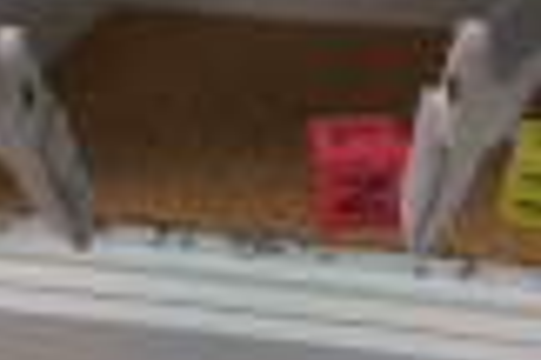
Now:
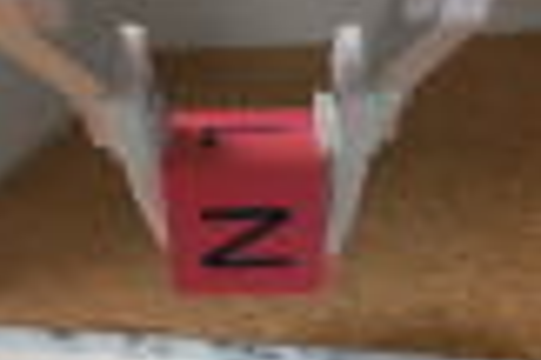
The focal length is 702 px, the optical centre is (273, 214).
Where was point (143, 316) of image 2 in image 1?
[188, 219]
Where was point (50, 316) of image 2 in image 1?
[108, 215]
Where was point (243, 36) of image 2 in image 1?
[213, 8]
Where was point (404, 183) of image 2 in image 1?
hidden
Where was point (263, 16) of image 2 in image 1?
out of view
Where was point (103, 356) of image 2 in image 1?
[151, 249]
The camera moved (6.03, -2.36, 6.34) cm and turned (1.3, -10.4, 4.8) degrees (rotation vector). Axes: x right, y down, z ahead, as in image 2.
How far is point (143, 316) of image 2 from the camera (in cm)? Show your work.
Same point in image 1: (188, 219)
Lens distortion: small
With the camera's turn undone = (188, 219) rotated by (-1.3, 10.4, -4.8) degrees = (317, 237)
Parallax in x = 317 - 143 = 174 px
Pixels from centre = 317 - 273 = 44 px
Depth = (focal length * move right - pixels from centre * move ahead) / parallax = (702 * 6.03 - 44 * 6.34) / 174 = (4233.06 - 278.96) / 174 = 3954.1 / 174 = 22.7 cm
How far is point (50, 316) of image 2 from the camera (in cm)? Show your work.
Same point in image 1: (108, 215)
Lens distortion: small
With the camera's turn undone = (108, 215) rotated by (-1.3, 10.4, -4.8) degrees = (239, 239)
Parallax in x = 239 - 50 = 189 px
Pixels from centre = 239 - 273 = -34 px
Depth = (focal length * move right - pixels from centre * move ahead) / parallax = (702 * 6.03 - (-34) * 6.34) / 189 = (4233.06 - (-215.56)) / 189 = 4448.62 / 189 = 23.5 cm
